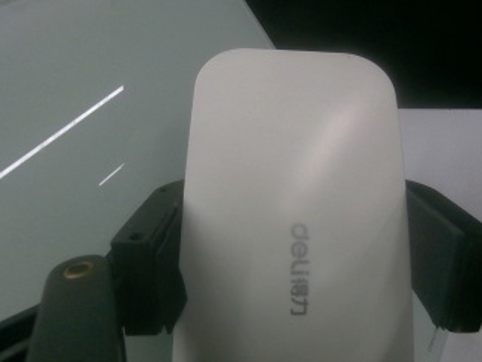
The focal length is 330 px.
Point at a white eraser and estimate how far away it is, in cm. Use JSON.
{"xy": [295, 257], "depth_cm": 8.1}
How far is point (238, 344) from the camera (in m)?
0.080
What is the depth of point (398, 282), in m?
0.084
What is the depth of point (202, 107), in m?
0.092
